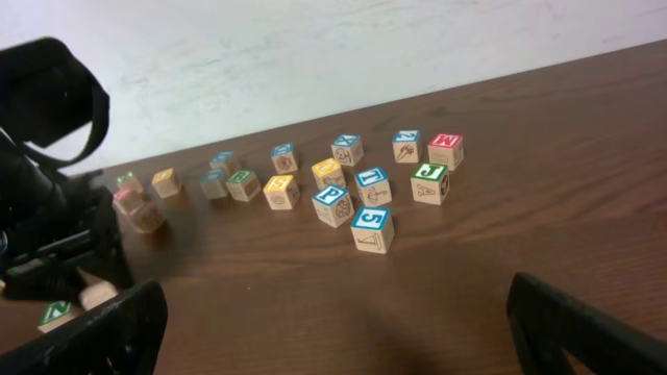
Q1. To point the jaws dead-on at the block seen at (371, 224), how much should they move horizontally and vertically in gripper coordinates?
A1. 1.4 inches right; 3.4 inches down

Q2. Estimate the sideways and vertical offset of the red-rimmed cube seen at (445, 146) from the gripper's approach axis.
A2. 5.0 inches right; 1.8 inches down

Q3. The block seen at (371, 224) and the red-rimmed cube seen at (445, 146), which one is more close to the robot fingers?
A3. The block

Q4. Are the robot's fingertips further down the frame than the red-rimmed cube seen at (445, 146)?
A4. Yes

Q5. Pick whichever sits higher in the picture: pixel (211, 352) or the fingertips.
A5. The fingertips

